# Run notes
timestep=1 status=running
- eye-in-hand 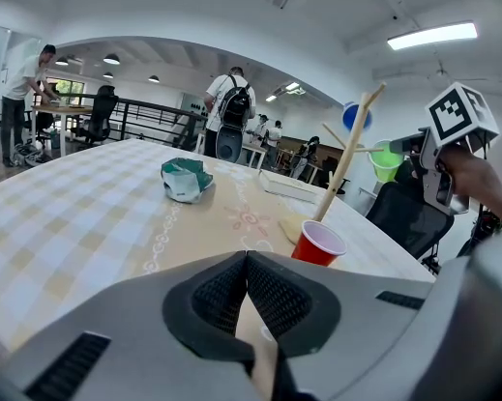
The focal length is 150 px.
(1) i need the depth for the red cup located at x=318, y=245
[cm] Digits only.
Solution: 17.6
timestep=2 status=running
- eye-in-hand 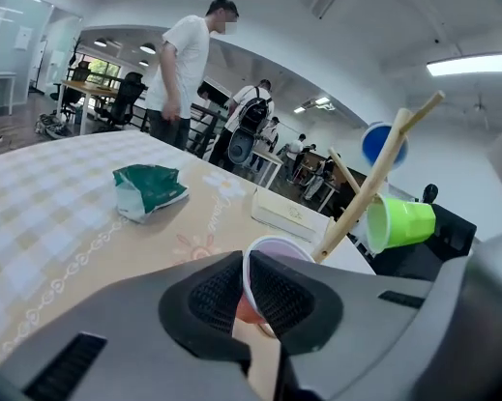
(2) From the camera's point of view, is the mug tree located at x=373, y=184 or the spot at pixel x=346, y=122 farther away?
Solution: spot at pixel x=346, y=122
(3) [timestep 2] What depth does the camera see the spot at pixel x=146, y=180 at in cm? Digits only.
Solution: 22.7
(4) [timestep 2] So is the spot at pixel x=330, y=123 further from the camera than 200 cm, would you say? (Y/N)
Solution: Y
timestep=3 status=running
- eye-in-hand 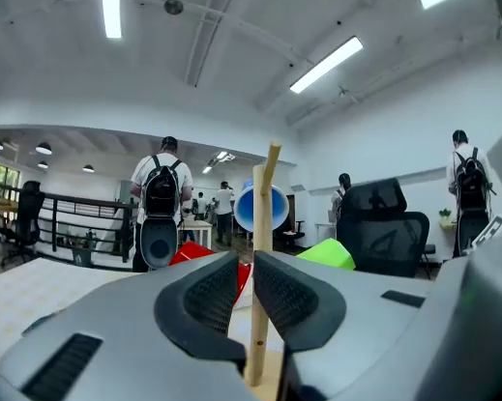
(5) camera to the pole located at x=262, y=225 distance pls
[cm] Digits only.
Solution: 16.0
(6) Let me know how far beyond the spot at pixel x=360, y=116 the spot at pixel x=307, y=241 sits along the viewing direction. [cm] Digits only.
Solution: 111.1
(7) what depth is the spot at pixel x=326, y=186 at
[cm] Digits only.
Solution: 327.3
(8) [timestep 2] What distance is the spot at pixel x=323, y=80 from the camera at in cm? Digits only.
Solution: 187.7
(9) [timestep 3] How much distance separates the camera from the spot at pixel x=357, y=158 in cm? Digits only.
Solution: 265.9
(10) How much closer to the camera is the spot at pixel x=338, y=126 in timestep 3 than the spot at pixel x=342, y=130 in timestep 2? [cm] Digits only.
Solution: 129.2
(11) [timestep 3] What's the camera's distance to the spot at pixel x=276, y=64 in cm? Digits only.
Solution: 199.5
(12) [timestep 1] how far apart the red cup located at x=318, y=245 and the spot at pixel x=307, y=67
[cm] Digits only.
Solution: 324.7
